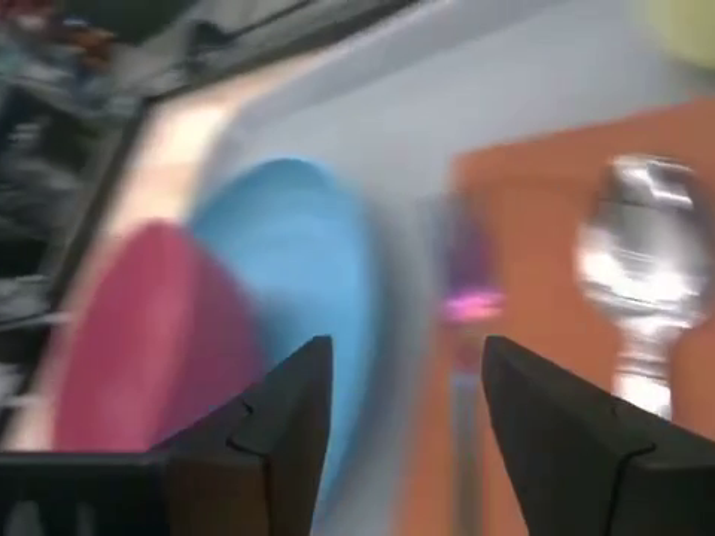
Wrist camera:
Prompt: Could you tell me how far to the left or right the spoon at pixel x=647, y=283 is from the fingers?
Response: right by 8.0 centimetres

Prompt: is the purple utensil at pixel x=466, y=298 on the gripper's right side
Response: yes

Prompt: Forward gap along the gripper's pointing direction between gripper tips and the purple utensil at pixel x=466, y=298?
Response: 8.7 centimetres

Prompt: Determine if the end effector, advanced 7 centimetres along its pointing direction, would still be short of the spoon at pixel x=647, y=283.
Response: no

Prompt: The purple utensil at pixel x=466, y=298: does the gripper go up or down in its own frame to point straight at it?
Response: down

